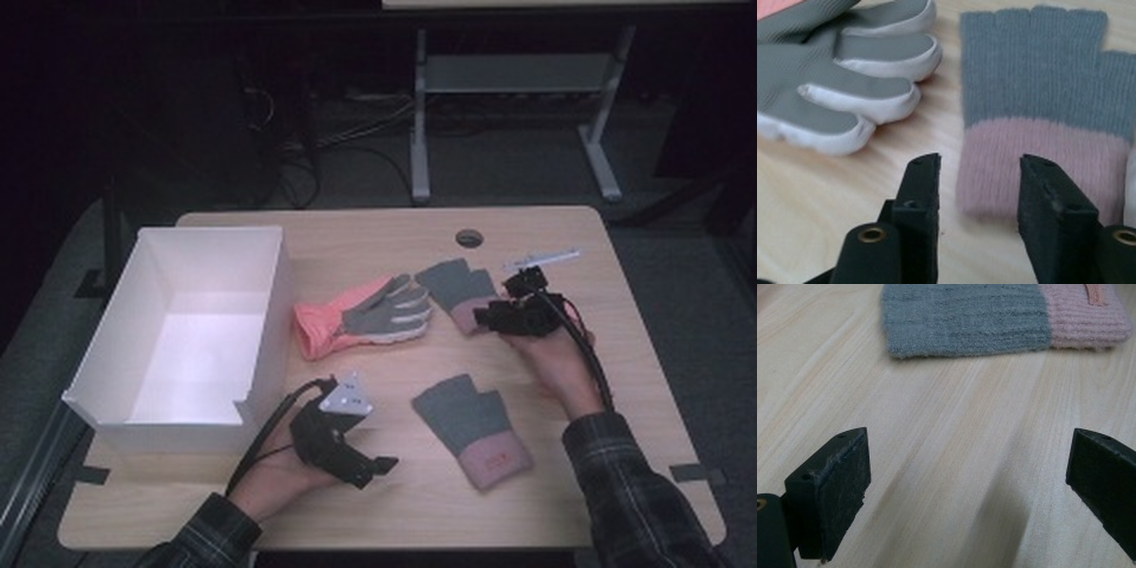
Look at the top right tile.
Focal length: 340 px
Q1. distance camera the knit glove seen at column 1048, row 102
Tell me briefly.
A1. 195 mm, roughly.

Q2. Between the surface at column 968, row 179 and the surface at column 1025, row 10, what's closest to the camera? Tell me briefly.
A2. The surface at column 968, row 179.

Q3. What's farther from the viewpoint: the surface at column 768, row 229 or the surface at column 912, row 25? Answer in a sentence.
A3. The farther one is the surface at column 912, row 25.

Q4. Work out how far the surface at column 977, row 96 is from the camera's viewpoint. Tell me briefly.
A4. Around 204 mm.

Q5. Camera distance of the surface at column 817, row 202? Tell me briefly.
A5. Close to 187 mm.

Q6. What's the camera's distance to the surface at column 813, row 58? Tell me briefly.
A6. 199 mm or so.

